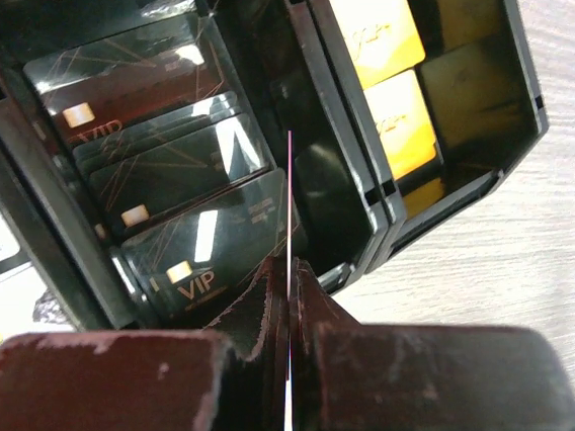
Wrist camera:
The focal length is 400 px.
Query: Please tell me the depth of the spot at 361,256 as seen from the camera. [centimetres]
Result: From the lens, the spot at 361,256 is about 20.0 cm away.
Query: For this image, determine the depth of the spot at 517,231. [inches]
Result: The distance between the lens and the spot at 517,231 is 12.9 in.
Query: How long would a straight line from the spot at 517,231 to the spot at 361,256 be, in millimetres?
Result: In the real scene, the spot at 517,231 and the spot at 361,256 are separated by 202 mm, point to point.
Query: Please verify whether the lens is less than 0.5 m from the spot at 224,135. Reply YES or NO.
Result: YES
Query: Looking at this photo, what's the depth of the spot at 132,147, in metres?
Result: From the viewpoint of this photo, the spot at 132,147 is 0.197 m away.
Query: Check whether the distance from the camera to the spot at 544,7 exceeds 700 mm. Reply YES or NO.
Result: NO
